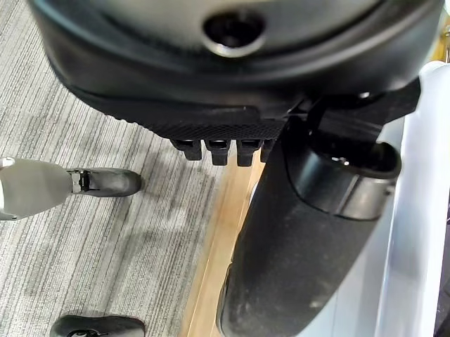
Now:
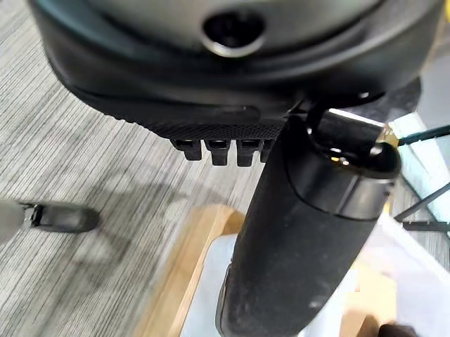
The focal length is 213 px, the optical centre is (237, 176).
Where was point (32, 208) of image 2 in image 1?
[78, 174]
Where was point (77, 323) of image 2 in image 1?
[143, 274]
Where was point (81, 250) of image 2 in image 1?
[132, 211]
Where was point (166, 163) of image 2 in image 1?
hidden
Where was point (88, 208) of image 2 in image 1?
[129, 170]
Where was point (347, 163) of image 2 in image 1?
on the gripper
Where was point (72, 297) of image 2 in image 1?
[134, 252]
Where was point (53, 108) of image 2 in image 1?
hidden
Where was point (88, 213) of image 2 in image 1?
[130, 175]
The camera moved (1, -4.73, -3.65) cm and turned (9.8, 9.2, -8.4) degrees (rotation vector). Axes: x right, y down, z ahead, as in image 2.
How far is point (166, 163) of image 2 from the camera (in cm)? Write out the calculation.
In image 1: hidden, so can't triangulate
Estimated depth: about 59.2 cm
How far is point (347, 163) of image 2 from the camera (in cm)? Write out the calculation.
In image 1: it moves with the camera, so can't triangulate
Estimated depth: about 6.7 cm
